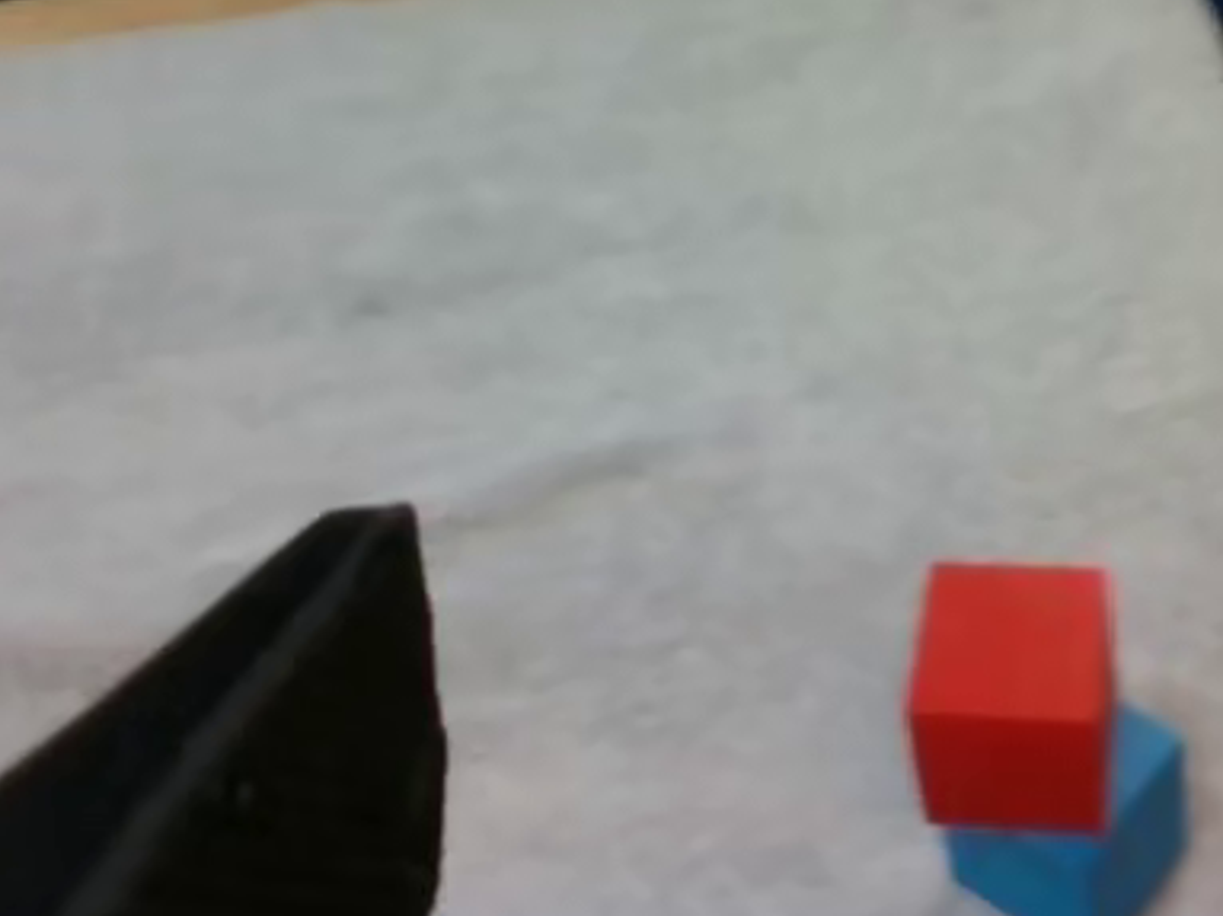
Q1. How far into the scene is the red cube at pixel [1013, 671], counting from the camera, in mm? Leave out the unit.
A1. 398

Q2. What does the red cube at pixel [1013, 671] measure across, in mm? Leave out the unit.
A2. 41

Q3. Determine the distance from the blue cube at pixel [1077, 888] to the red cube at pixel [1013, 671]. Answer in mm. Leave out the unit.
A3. 52

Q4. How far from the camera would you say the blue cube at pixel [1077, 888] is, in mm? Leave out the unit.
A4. 410

